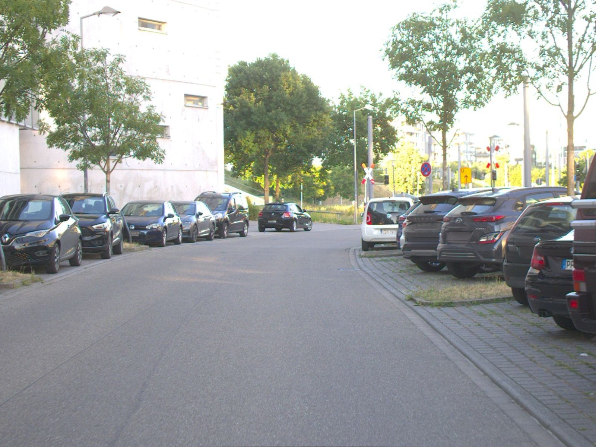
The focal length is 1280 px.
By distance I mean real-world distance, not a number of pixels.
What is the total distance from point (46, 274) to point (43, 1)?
4.75m

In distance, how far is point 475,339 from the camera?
13436 mm

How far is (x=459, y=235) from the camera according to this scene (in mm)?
21927

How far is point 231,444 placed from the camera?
313 inches

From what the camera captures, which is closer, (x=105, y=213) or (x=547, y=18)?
(x=547, y=18)

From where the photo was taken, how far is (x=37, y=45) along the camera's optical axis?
23196 millimetres

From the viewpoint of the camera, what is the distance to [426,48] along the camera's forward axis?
33.6m

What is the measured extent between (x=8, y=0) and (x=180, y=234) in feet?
66.9

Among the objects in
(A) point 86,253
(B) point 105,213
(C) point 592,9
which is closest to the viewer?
(C) point 592,9

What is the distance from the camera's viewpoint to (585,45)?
19.9 meters

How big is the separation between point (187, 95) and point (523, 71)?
3987cm

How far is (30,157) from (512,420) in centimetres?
3849

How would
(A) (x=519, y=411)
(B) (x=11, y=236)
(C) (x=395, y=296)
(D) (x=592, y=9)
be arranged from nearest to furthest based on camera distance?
(A) (x=519, y=411), (D) (x=592, y=9), (C) (x=395, y=296), (B) (x=11, y=236)

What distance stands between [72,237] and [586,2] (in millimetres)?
11173

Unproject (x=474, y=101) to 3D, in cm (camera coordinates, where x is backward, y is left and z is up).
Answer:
(-3423, -472, 324)

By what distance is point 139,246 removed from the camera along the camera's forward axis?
3570 cm

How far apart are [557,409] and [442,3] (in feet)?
86.2

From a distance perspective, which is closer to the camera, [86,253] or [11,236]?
[11,236]

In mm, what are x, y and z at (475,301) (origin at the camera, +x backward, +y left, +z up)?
(-17287, -2407, -1046)

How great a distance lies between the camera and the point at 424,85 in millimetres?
33950

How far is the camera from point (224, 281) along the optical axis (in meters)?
22.8

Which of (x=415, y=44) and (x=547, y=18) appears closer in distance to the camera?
(x=547, y=18)

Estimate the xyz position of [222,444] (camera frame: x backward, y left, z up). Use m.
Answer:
(-7.97, 0.47, -1.37)
